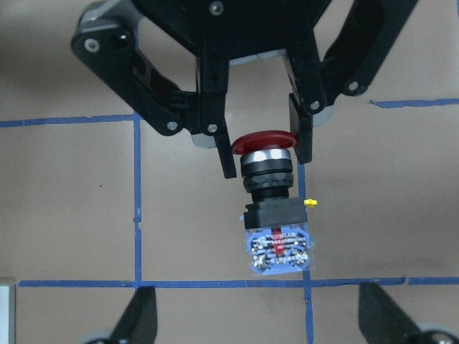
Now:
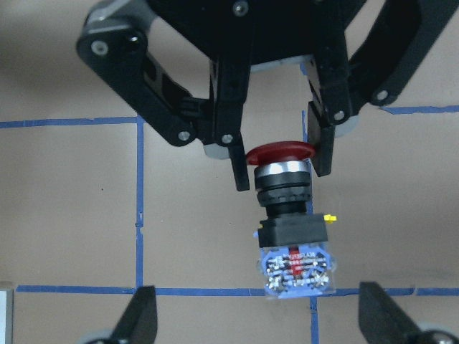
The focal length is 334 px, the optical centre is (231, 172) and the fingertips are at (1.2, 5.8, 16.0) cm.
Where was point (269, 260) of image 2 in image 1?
[253, 240]
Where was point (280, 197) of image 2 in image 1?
[263, 182]
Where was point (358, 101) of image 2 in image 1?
[332, 92]
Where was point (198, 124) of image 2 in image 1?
[185, 115]
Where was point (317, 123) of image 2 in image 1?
[296, 113]
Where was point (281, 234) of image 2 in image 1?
[264, 216]
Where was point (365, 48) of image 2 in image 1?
[338, 43]
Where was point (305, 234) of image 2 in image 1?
[286, 216]
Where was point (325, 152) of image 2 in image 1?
[304, 140]
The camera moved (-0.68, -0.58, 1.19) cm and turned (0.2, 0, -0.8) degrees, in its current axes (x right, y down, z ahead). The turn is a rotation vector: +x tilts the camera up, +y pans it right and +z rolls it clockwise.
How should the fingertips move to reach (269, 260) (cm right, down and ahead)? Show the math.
Match in image 1: (253, 240)
Lens distortion: small
Corrected for the turn = (253, 240) rotated by (-0.2, 0, 0.8) degrees = (252, 242)
Parallax in y = 242 − 260 = -18 px
Pixels from centre = 242 − 172 = 70 px
Depth = (focal length × move down − pixels from centre × move ahead) ÷ parallax = (334 × (-0.58) − 70 × 1.19) ÷ (-18) = (-193.72 − 83.3) ÷ (-18) = -277.02 ÷ (-18) = 15.4 cm
Right of the camera = (x − centre x) × depth ÷ focal length = (269 − 231) × 15.4 ÷ 334 = 1.8 cm
Down from the camera = (y − centre y) × depth ÷ focal length = (260 − 172) × 15.4 ÷ 334 = 4.1 cm
From the fingertips = (right, down, depth) − fingertips = (1.8, 4.1, 15.4) − (1.2, 5.8, 16.0) = (0.6, -1.7, -0.6) cm
Between the fingers? maybe
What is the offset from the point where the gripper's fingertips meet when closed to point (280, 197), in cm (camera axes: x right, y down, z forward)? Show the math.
Match in image 1: (263, 182)
Lens distortion: small
Corrected for the turn = (263, 182) rotated by (-0.2, 0, 0.8) degrees = (263, 184)
Parallax in x = 263 − 280 = -17 px
Pixels from centre = 263 − 231 = 32 px
Depth = (focal length × move right − pixels from centre × move ahead) ÷ parallax = (334 × (-0.68) − 32 × 1.19) ÷ (-17) = (-227.12 − 38.08) ÷ (-17) = -265.2 ÷ (-17) = 15.6 cm
Right of the camera = (x − centre x) × depth ÷ focal length = (280 − 231) × 15.6 ÷ 334 = 2.3 cm
Down from the camera = (y − centre y) × depth ÷ focal length = (197 − 172) × 15.6 ÷ 334 = 1.2 cm
From the fingertips = (right, down, depth) − fingertips = (2.3, 1.2, 15.6) − (1.2, 5.8, 16.0) = (1.1, -4.6, -0.4) cm
Between the fingers? no
